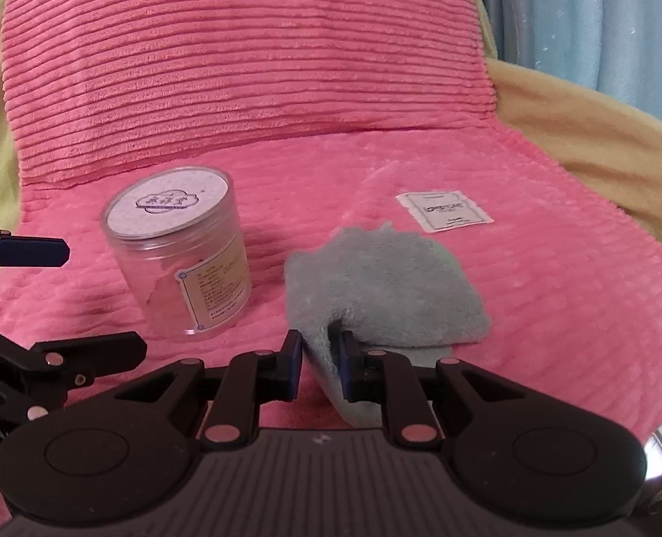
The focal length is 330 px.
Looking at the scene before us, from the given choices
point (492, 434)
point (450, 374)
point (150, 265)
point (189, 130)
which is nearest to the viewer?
point (492, 434)

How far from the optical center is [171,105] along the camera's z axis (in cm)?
42.5

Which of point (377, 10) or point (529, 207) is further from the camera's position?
point (377, 10)

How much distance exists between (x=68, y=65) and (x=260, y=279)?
1.585ft

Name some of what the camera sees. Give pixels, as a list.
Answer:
- grey cloth [386, 282]

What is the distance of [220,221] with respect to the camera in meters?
0.177

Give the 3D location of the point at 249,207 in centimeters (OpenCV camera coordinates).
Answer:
(-8.5, -6.3, 34.0)

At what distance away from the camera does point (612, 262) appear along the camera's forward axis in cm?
23.3

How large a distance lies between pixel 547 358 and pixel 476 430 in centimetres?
15.4

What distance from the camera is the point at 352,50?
0.489 meters

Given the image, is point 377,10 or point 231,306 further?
point 377,10

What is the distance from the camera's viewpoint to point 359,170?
41.8 centimetres

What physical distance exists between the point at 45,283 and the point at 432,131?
0.626 meters

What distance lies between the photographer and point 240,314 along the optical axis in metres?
0.213

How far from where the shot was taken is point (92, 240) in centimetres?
30.1

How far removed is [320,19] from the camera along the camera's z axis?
1.460ft

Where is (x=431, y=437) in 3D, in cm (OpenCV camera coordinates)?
(1.9, 3.2, 5.5)

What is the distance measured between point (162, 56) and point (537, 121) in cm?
67.3
